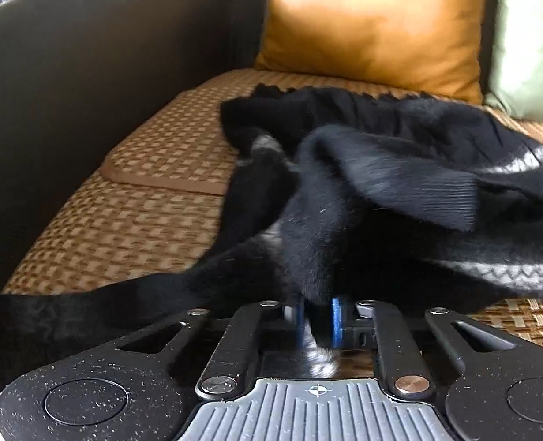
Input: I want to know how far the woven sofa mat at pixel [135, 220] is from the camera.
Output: Approximately 0.271 m.
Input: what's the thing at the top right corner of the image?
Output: It's a pale green cushion.
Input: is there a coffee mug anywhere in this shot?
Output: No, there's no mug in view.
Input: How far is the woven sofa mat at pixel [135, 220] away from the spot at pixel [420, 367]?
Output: roughly 0.259 m
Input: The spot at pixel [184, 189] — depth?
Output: The camera is 0.299 m from the spot at pixel [184, 189].
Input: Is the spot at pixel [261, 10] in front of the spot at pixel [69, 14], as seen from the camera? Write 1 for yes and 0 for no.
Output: 0
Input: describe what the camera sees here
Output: A gripper is up against a dark knit garment with pale patterned bands, lying on a woven mat on a dark sofa with cushions at the back.
